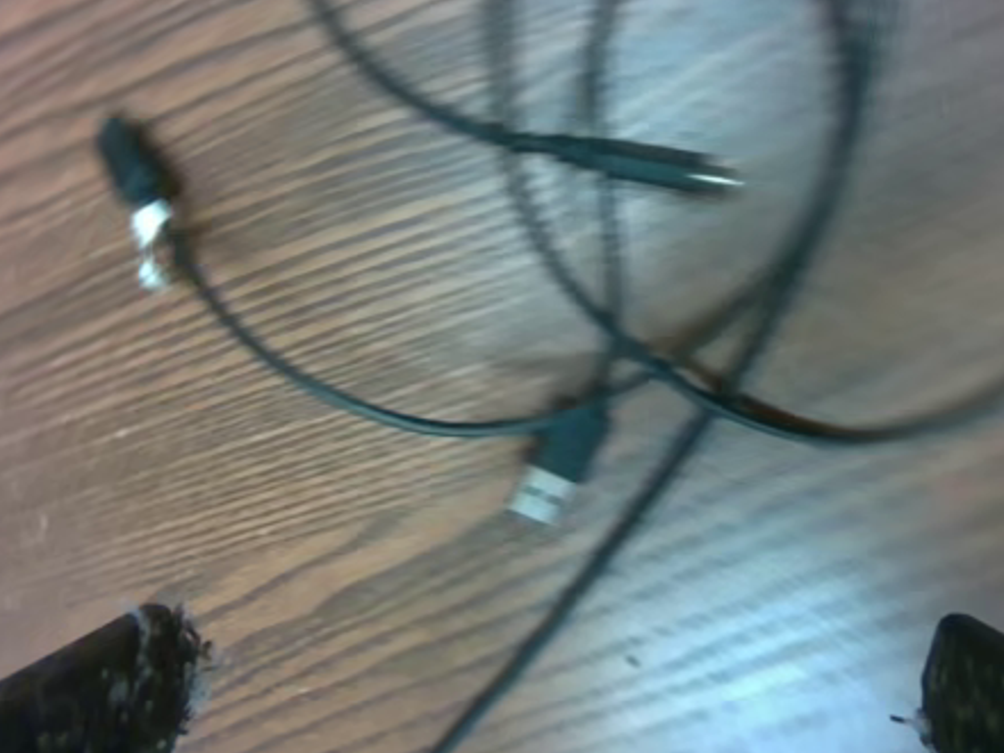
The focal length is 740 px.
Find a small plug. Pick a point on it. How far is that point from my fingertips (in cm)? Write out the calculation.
Where the fingertips would meet: at (568, 650), depth ≈ 9.5 cm
Small plug: at (558, 469), depth ≈ 17.9 cm
Forward = object depth - fingertip depth = 17.9 - 9.5 = 8.4 cm
Right of the fingertips ≈ -0.2 cm
Down from the fingertips ≈ -1.3 cm
Distance = √(forward² + right² + down²) = √(8.4² + (-0.2)² + (-1.3)²) = 8.5 cm
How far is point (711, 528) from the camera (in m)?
0.19
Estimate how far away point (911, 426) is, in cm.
17.3
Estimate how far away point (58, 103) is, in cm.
19.3
